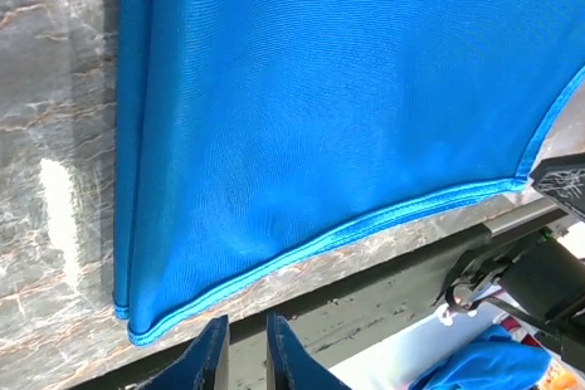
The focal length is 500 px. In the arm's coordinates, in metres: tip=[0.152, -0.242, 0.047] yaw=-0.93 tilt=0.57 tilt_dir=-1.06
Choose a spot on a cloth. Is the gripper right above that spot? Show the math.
Cloth: at (312, 106)
Spot straight below the gripper: (191, 251)
Gap right in the image ≈ 0.051 m
Gap up in the image ≈ 0.036 m
Image right, in the arm's axes = (cos(yaw), sin(yaw)) = (cos(-0.93), sin(-0.93)) = (0.598, -0.802)
Image up, in the arm's axes = (-sin(yaw), cos(yaw)) = (0.802, 0.598)
Move = gap right × image right + gap up × image up = 0.051 × (0.598, -0.802) + 0.036 × (0.802, 0.598) = (0.059, -0.019) m
Goal = tip + move = (0.152, -0.242) + (0.059, -0.019) = (0.211, -0.261) m
Length of the move = √(0.059² + (-0.019)²) = 0.062 m
Lined up (within 0.02 m)? 0.062 ≥ 0.02, so no
